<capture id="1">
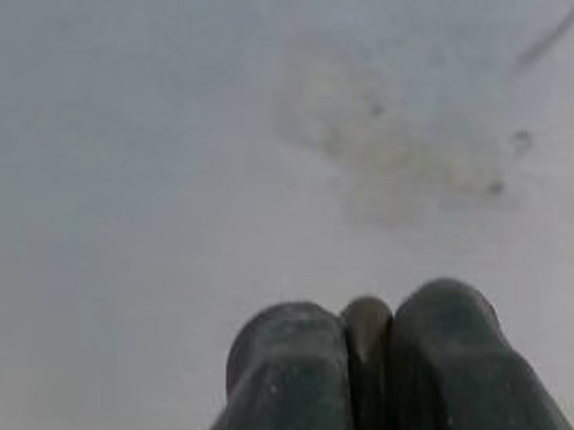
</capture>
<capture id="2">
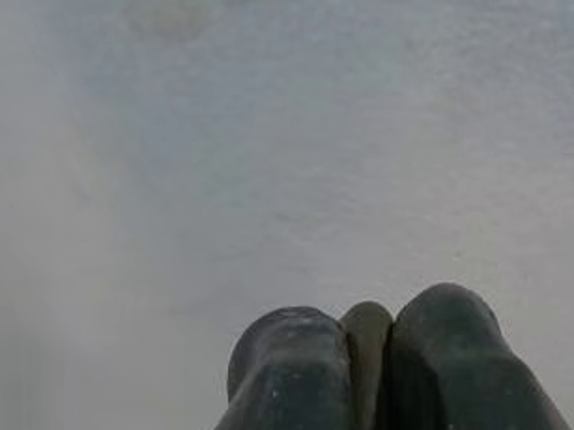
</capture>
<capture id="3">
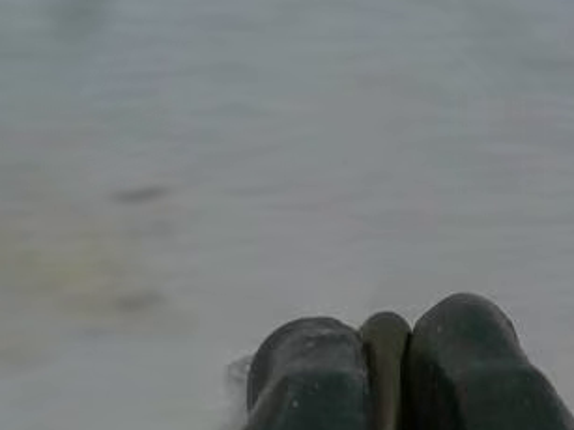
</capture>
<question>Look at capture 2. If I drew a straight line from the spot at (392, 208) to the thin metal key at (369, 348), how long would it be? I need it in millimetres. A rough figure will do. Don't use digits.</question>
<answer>two hundred fifty-one millimetres</answer>
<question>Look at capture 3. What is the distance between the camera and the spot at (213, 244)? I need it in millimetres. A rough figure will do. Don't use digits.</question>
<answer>one hundred sixty-four millimetres</answer>
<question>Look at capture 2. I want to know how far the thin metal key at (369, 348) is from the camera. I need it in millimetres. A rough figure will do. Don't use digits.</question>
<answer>ninety-five millimetres</answer>
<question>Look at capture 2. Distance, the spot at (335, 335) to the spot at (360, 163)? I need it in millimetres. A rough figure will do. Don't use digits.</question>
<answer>two hundred fifty-five millimetres</answer>
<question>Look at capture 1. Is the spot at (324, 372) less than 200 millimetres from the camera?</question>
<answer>yes</answer>
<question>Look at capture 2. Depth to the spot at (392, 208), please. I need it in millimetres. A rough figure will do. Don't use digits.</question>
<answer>three hundred forty-two millimetres</answer>
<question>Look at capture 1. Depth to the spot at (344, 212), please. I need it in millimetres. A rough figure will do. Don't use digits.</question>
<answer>three hundred ninety-two millimetres</answer>
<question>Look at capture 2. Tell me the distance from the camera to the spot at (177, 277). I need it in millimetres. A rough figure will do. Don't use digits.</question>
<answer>four hundred seven millimetres</answer>
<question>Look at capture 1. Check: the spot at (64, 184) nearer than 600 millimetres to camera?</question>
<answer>yes</answer>
